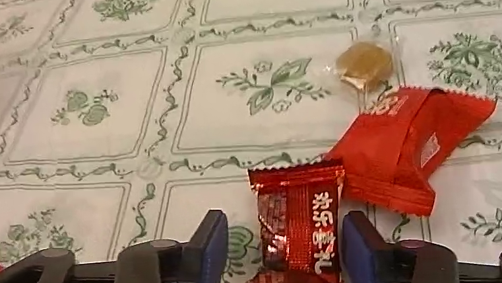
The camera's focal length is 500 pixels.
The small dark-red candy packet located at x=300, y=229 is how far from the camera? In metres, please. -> approx. 0.16 m
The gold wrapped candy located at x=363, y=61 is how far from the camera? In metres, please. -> approx. 0.22 m
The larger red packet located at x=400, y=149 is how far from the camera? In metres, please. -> approx. 0.16 m
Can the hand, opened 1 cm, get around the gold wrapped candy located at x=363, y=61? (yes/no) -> no
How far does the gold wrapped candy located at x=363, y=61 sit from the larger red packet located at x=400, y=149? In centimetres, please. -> approx. 7 cm
